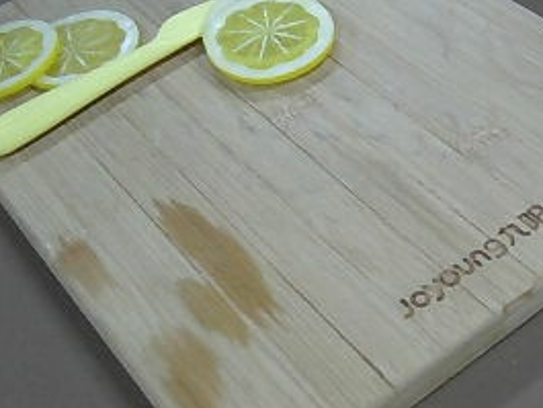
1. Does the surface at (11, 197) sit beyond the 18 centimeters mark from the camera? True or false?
True.
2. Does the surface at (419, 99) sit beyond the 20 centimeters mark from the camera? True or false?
True.
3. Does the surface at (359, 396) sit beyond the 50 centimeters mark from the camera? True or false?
False.
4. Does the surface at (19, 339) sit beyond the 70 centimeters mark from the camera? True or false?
False.
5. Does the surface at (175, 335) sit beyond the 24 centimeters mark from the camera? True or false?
True.
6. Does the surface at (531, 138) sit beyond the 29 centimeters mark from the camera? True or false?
True.
